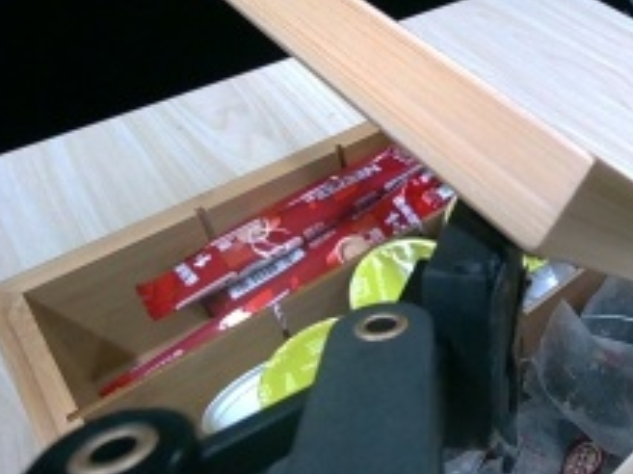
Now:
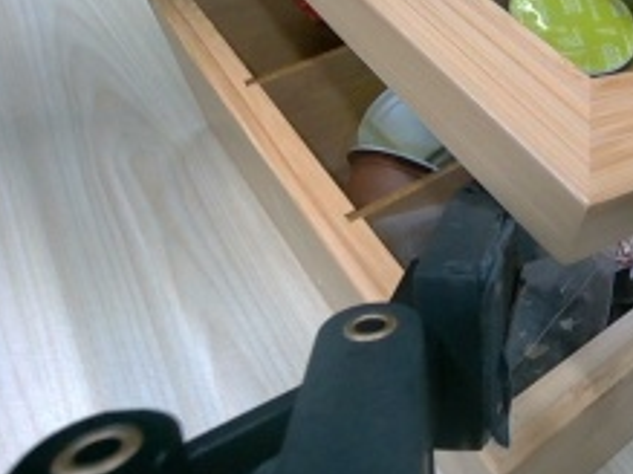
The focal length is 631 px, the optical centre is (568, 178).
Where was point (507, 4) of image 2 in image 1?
[347, 289]
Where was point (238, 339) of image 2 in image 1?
out of view
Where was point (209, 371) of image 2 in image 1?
out of view
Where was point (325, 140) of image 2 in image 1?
hidden
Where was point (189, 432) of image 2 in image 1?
out of view
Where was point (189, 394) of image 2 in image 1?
out of view
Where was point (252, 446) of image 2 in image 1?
on the gripper
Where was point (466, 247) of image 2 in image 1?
on the gripper
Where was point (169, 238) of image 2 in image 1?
out of view
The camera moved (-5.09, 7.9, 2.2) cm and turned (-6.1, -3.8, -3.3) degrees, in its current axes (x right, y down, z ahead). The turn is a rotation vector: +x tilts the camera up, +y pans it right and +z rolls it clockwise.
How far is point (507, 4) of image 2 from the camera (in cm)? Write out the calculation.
Match in image 1: (347, 289)
Lens distortion: small
Without the rotation = (347, 289) rotated by (6.1, 3.8, 3.3) degrees = (391, 208)
Disparity in y = 208 - 4 = 204 px
Pixels from centre = 208 - 178 = 30 px
Depth = (focal length * move down - pixels from centre * move ahead) / disparity = (631 * 7.9 - 30 * 2.2) / 204 = (4984.9 - 66) / 204 = 4918.9 / 204 = 24.1 cm
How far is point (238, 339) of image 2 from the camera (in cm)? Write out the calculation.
Match in image 1: out of view, so can't triangulate
Depth: about 22.4 cm
